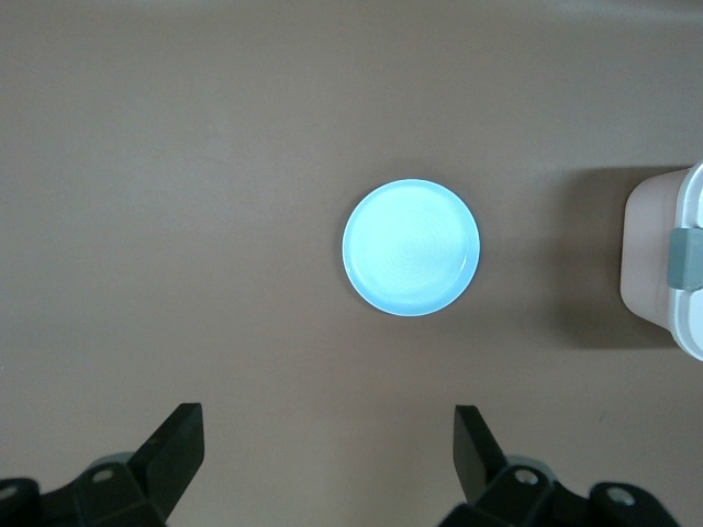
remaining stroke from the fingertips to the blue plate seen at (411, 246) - 0.431 m
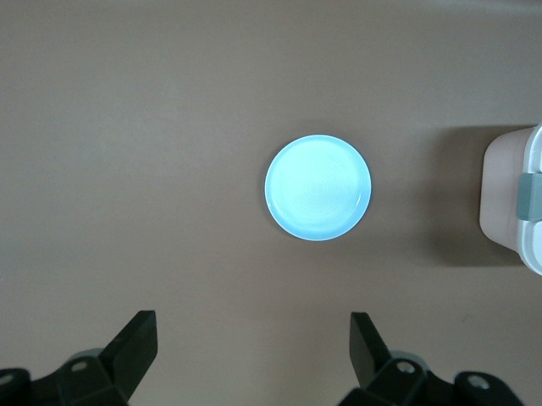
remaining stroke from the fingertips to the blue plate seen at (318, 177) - 0.428 m
